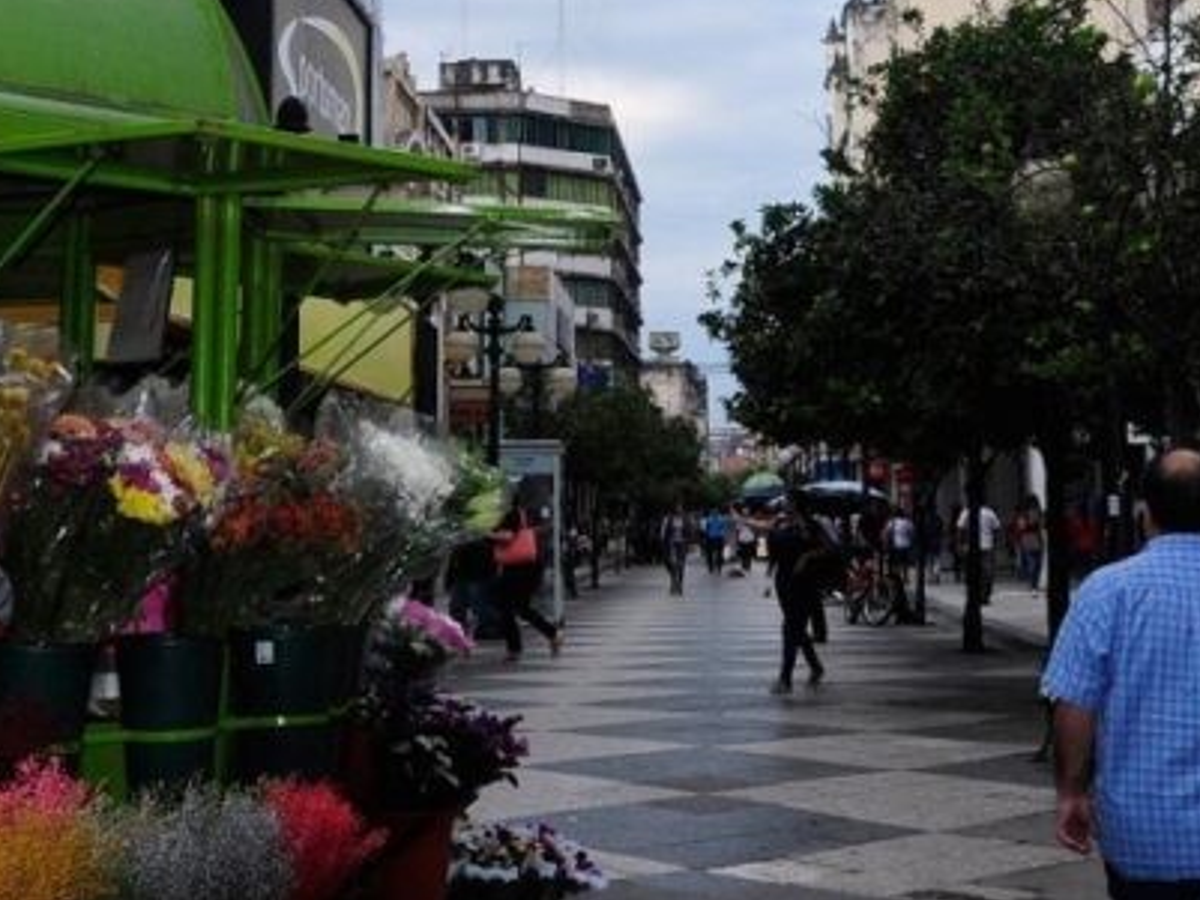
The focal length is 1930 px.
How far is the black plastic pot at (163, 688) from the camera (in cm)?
415.6
